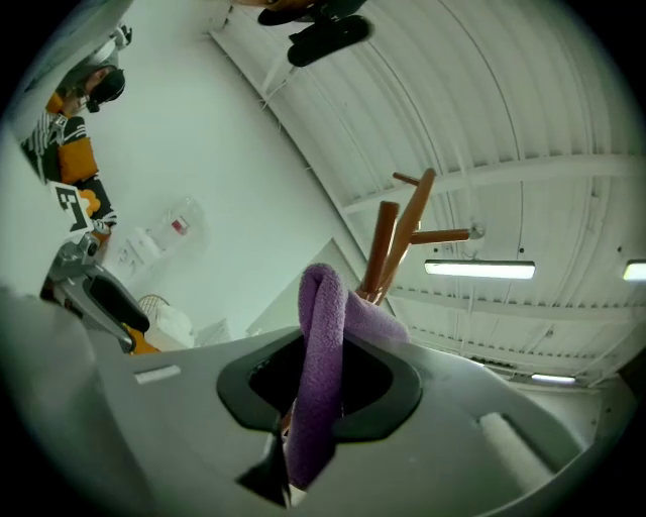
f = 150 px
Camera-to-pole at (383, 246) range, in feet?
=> 0.4 feet
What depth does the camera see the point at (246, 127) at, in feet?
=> 4.4 feet
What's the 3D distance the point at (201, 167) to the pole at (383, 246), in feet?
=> 5.7 feet
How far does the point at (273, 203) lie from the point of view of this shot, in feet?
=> 5.2 feet
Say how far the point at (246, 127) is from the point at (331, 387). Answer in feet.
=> 7.0 feet
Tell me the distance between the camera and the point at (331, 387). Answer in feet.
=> 0.2 feet
